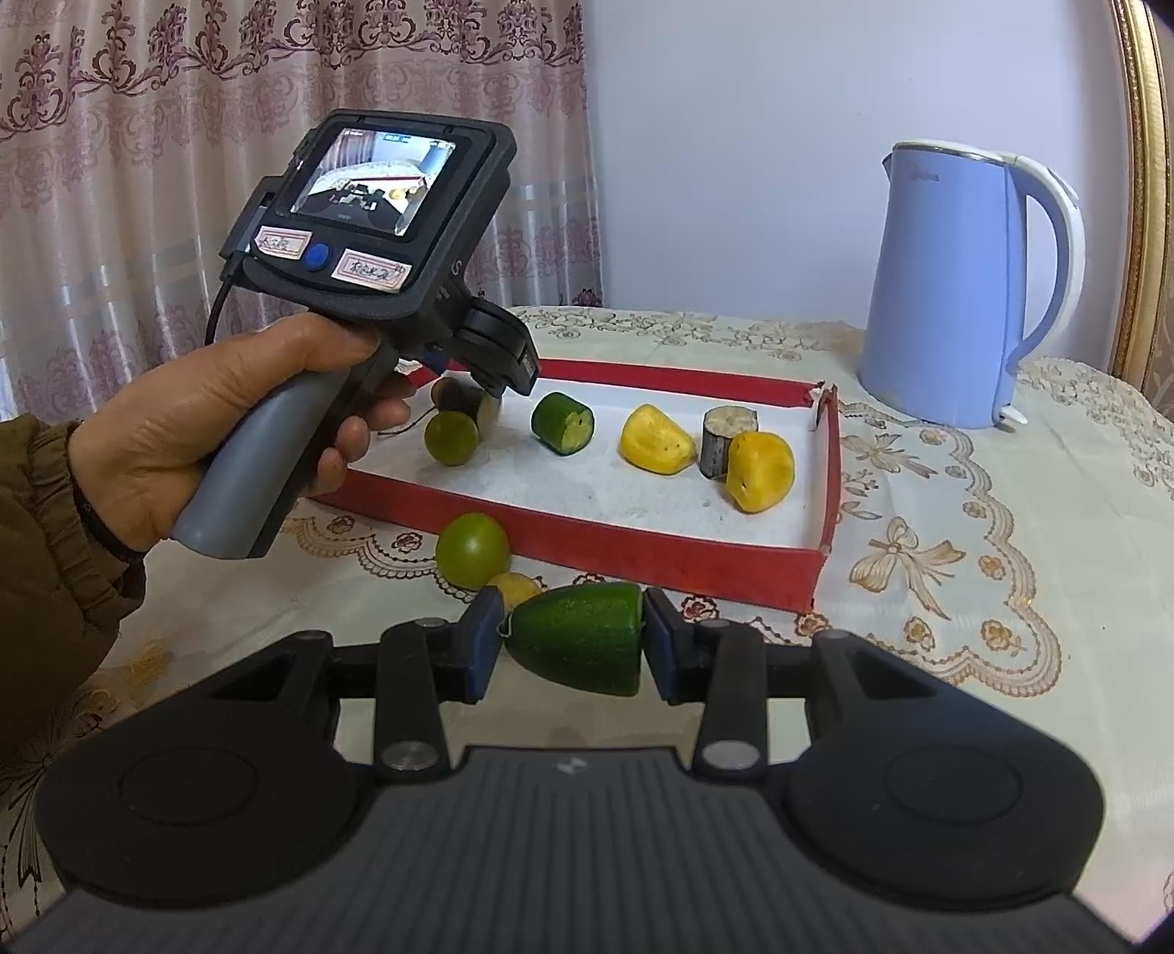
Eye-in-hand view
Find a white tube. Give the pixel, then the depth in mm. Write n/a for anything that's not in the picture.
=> n/a
Where in the image can you see a blue kettle? Write n/a for anything that's not in the picture.
=> (x=954, y=286)
Find any cloth and give the pixel. Write n/a for anything that's not in the picture.
=> (x=954, y=528)
Find a green cucumber chunk. Give the pixel, then the depth in mm. Write n/a for anything that's not in the picture.
=> (x=564, y=423), 339 mm
